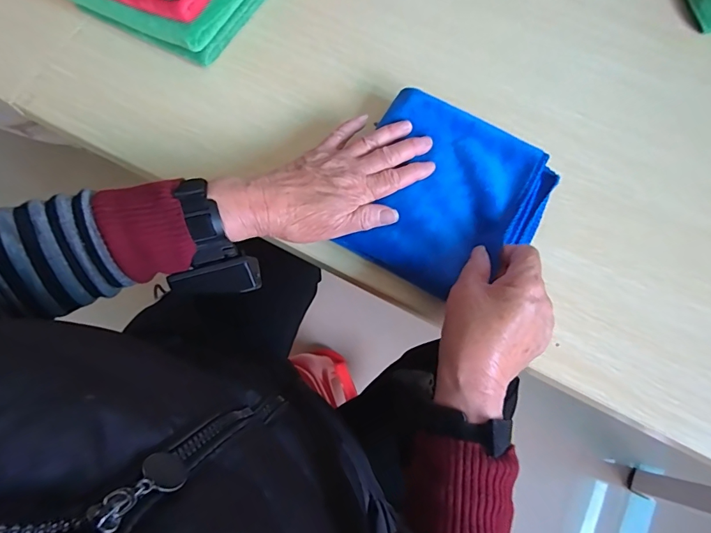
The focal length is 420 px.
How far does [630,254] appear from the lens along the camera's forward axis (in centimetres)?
40.2

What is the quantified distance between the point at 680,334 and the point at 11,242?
1.748 ft

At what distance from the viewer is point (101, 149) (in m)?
0.427

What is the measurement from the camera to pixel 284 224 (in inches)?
13.32

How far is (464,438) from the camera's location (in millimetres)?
258

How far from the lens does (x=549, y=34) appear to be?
0.501 metres

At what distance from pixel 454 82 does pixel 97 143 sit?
1.248ft

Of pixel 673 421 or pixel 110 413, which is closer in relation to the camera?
pixel 110 413

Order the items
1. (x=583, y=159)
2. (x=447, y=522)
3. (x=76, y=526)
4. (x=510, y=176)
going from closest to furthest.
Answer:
(x=76, y=526) → (x=447, y=522) → (x=510, y=176) → (x=583, y=159)

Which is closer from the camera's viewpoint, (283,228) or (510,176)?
(283,228)

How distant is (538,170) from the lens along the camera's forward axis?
1.243 ft

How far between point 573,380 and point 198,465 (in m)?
0.310

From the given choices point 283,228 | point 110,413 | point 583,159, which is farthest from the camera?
point 583,159

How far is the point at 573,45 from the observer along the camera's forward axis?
49.9cm

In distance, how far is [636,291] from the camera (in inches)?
15.32

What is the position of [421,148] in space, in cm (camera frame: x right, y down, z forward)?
(5.9, -10.7, 38.2)

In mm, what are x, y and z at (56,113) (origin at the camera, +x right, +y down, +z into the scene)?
(-303, -155, 429)

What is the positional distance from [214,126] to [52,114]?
0.167m

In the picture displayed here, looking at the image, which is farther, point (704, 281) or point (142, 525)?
point (704, 281)

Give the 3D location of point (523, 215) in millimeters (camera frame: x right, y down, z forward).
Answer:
(145, -44, 366)

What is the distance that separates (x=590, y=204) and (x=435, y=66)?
0.222m

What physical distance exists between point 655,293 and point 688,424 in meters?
0.112

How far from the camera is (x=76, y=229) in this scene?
293 millimetres
